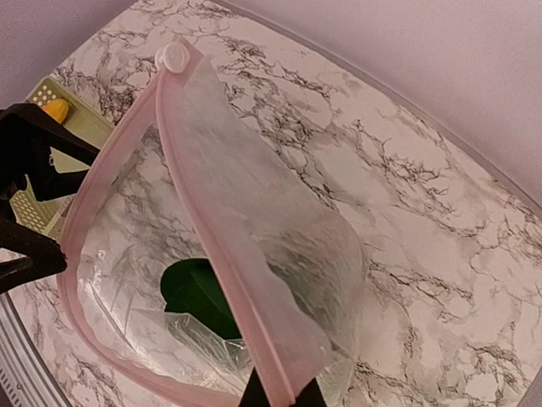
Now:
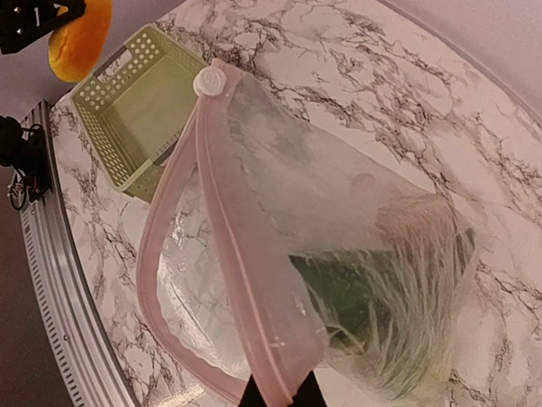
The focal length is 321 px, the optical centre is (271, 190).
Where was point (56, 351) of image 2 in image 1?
[13, 401]
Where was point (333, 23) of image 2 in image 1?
[216, 52]
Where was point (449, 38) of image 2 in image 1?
[329, 50]
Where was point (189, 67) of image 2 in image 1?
[89, 114]
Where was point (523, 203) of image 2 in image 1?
[411, 199]
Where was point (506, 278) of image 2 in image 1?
[401, 272]
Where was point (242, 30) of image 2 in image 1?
[134, 70]
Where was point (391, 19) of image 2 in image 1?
[271, 39]
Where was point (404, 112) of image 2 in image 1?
[284, 132]
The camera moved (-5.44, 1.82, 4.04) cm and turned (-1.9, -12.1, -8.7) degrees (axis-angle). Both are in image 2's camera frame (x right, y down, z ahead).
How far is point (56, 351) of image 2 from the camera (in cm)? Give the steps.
In image 1: (13, 401)
Lens distortion: too large to triangulate
Estimated depth: about 40.9 cm
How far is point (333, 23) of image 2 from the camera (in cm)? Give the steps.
In image 1: (216, 52)
Lens distortion: too large to triangulate
Estimated depth: about 51.1 cm
